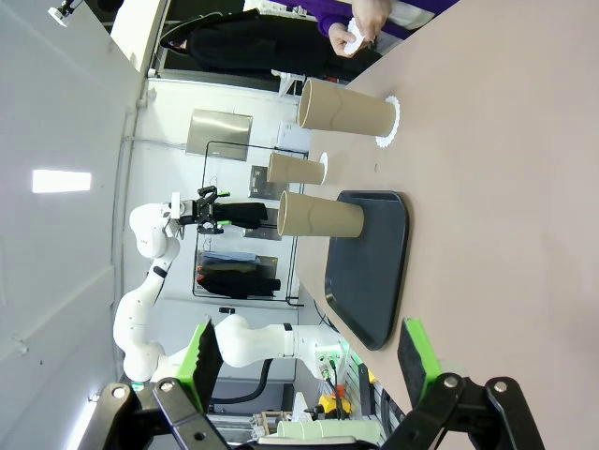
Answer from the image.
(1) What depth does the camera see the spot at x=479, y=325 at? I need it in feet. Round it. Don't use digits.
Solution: one foot
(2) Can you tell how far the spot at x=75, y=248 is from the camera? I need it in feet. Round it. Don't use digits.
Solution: nine feet
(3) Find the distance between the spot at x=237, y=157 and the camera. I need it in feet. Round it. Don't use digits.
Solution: fourteen feet
